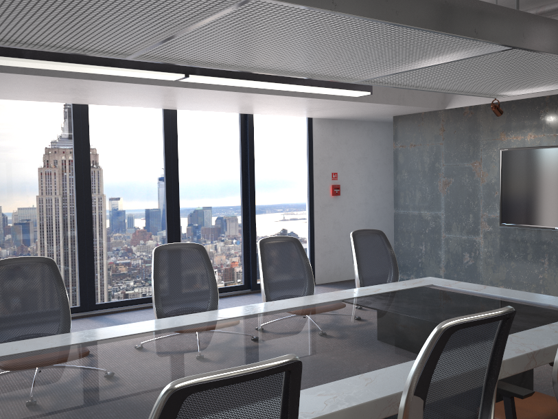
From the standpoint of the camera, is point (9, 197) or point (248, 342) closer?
point (248, 342)

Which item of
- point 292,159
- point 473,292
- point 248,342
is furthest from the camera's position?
point 292,159

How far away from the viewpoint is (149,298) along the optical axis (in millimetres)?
7977

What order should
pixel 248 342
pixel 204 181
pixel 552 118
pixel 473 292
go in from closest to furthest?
pixel 248 342
pixel 473 292
pixel 552 118
pixel 204 181

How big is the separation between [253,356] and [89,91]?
13.7 ft

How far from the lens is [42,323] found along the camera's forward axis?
148 inches

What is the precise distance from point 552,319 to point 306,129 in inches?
238

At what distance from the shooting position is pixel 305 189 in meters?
9.26

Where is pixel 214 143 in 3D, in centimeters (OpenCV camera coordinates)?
(-89, -91, 845)

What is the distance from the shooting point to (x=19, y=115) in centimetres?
707

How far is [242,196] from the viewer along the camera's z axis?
28.6ft

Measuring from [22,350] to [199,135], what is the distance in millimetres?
5394

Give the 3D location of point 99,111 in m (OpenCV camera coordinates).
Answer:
(-2.20, -1.20, 7.57)

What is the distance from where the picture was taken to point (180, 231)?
8.21 metres

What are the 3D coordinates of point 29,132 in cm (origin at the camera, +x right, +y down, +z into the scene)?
(-286, -89, 714)

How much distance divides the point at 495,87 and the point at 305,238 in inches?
195

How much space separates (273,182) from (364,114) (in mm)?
1645

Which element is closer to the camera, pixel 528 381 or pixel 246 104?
pixel 528 381

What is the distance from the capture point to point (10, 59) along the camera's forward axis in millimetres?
4207

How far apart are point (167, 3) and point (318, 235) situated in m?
7.13

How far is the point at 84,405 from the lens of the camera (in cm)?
241

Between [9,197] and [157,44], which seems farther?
[9,197]

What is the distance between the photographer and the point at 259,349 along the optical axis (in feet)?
10.2
